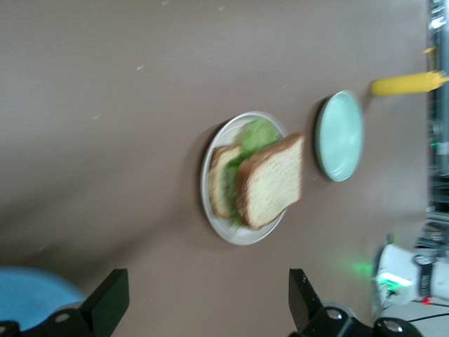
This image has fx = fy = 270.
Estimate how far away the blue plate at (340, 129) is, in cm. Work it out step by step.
Real size: about 19.8 cm
Edges: (339, 92), (339, 181)
Size in pixels = 181 - 92 = 89 px
Distance from the camera = focal length * real size / size in pixels = 270 * 19.8 / 89 = 60.1 cm
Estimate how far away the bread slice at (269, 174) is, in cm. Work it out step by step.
Real size: about 11.2 cm
Edges: (266, 224), (271, 145)
Size in pixels = sqrt((271 - 266)^2 + (224 - 145)^2) = 79 px
Distance from the camera = focal length * real size / size in pixels = 270 * 11.2 / 79 = 38.3 cm
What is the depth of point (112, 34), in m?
0.287
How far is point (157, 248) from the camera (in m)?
0.341
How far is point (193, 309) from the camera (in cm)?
38.7
